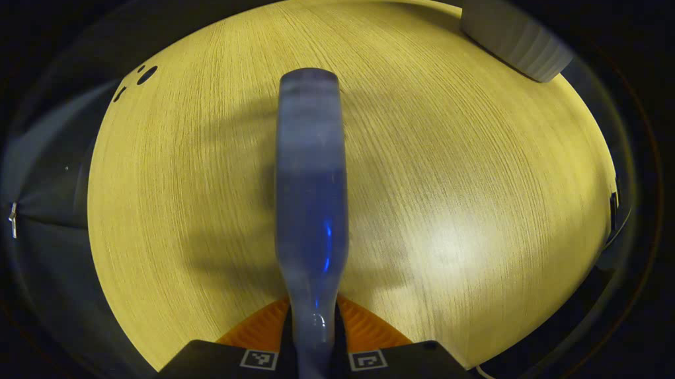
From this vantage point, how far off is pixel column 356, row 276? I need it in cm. 13.1 centimeters
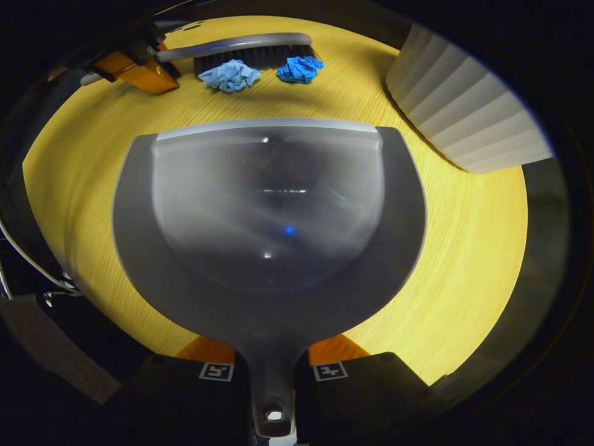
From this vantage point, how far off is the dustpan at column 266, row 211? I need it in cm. 14.1 centimeters
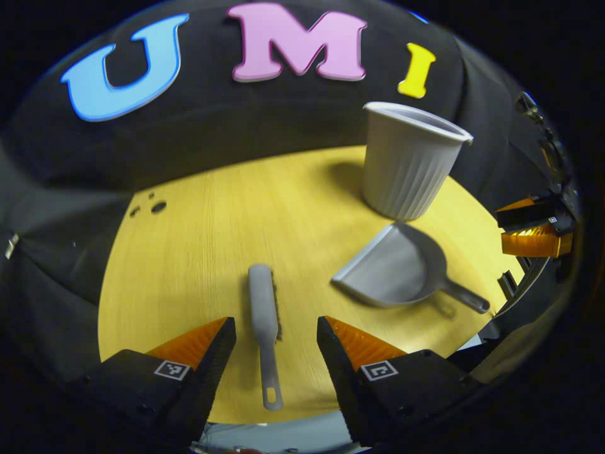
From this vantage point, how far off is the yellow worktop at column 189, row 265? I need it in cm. 27.8 centimeters
